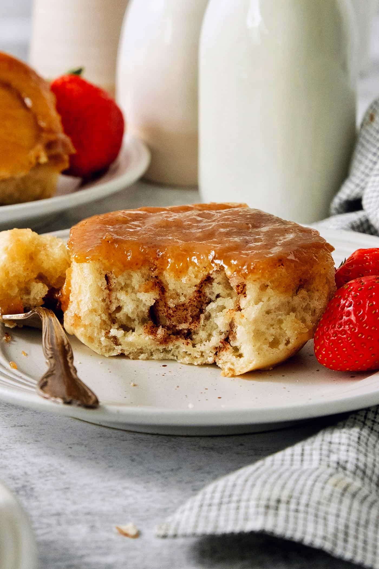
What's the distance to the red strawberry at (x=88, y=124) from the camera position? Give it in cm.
approx. 43.2cm
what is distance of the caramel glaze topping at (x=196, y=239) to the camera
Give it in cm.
approx. 29.7cm
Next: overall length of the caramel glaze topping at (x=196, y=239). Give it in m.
approx. 0.076m
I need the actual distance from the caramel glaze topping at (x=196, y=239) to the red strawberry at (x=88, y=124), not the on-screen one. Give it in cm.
approx. 15.2cm
